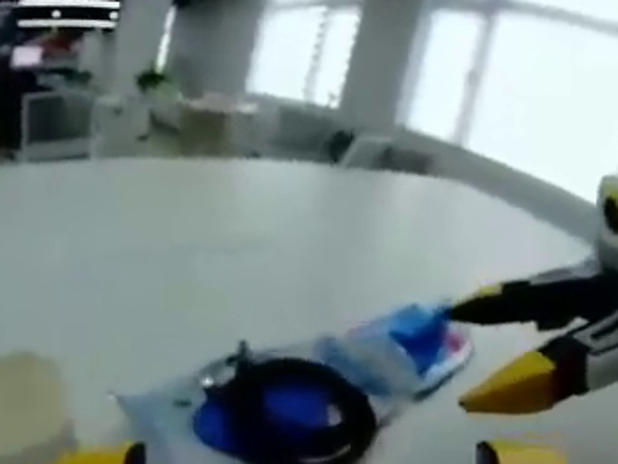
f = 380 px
Prompt: I'd like the distance from the camera to the spot at [425, 11]. (in meters)
Response: 2.62 m from the camera.

Prompt: What's the distance from my viewpoint to the spot at [201, 336], in meters?
Response: Estimated at 0.34 m.

Prompt: Is the spot at [208, 9] nearer the camera than the spot at [353, 380], or is it the reverse?
Response: The closer one is the spot at [353, 380].

